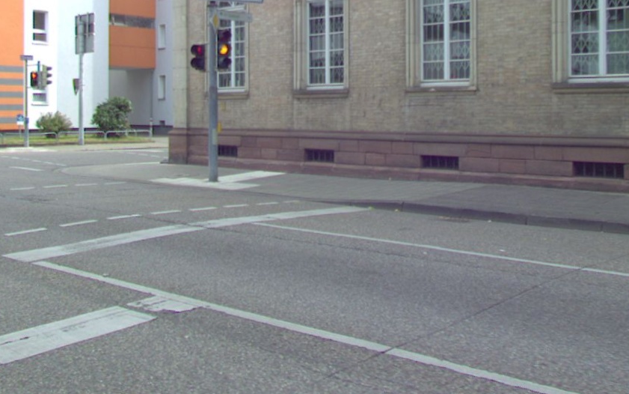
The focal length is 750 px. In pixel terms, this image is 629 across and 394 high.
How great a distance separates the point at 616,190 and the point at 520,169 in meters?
1.67

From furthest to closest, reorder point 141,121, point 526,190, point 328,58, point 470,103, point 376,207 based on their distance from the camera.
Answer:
point 141,121
point 328,58
point 470,103
point 526,190
point 376,207

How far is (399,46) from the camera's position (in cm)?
1488

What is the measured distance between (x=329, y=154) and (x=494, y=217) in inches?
257

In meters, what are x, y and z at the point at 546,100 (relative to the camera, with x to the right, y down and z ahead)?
(4.07, -1.65, 13.12)

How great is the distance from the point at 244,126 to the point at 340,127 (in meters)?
2.92

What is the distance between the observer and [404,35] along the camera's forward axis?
14.9 meters

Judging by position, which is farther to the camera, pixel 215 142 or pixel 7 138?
pixel 7 138

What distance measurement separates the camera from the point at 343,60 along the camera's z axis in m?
15.7

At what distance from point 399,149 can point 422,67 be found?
1.67 m

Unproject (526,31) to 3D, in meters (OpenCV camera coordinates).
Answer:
(3.79, -2.88, 13.19)

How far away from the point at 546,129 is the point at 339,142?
4506 millimetres

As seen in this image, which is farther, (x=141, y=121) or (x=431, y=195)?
(x=141, y=121)

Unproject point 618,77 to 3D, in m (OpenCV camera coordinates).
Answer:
(5.08, -1.95, 12.50)

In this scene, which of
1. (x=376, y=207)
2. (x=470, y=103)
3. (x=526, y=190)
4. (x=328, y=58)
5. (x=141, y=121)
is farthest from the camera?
(x=141, y=121)

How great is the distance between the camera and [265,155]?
1739cm

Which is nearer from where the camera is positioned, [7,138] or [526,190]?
[526,190]

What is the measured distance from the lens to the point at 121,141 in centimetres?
3305

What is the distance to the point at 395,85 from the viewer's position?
1506 cm

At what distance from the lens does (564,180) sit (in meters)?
12.9

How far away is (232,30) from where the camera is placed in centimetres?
1799

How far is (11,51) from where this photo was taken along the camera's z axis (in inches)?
1294

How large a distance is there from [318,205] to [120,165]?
9.99 m
